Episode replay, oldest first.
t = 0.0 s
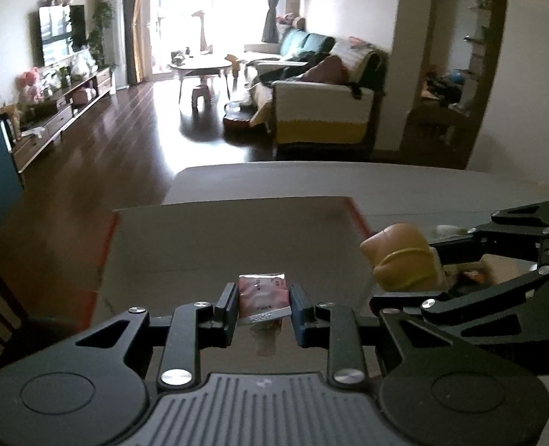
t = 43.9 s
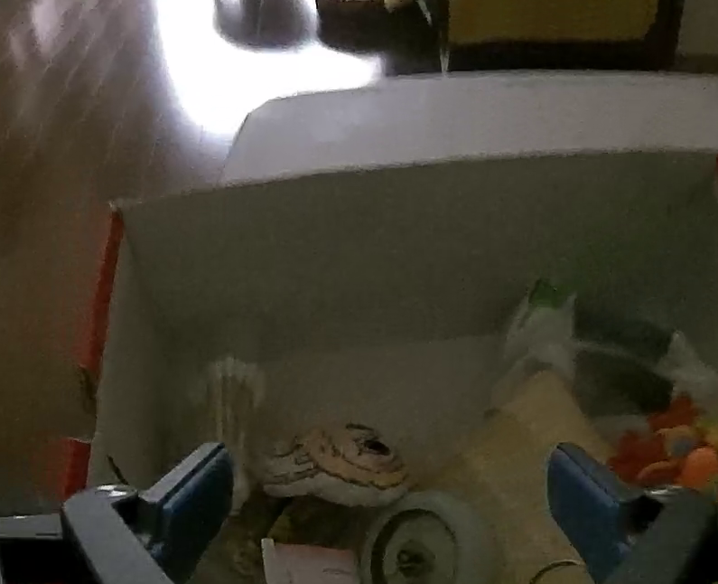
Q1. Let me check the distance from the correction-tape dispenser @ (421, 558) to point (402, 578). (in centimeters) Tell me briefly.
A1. Just about 1.0 cm.

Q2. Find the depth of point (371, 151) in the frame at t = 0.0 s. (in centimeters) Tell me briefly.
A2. About 210.3 cm from the camera.

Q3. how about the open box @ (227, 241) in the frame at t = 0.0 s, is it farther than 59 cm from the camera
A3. No

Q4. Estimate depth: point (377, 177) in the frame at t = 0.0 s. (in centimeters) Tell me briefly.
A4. I'd say 59.4 cm.

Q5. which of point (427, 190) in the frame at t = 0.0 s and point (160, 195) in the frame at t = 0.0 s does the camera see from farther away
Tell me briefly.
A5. Point (160, 195) in the frame at t = 0.0 s is the farther one.

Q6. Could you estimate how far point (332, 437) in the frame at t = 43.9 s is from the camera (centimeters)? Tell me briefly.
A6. Somewhere near 26.6 cm.

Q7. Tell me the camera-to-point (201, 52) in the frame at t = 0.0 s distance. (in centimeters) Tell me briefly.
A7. Looks like 361.8 cm.

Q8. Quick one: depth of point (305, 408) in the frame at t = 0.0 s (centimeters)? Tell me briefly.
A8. That's 4.7 cm.

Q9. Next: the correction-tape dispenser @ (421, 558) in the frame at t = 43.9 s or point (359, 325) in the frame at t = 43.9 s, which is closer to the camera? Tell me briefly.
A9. The correction-tape dispenser @ (421, 558) in the frame at t = 43.9 s is closest.

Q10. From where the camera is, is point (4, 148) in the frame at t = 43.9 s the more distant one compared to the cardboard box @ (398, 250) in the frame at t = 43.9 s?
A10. Yes

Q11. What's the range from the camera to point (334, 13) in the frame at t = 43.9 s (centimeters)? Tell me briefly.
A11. About 239.4 cm from the camera.

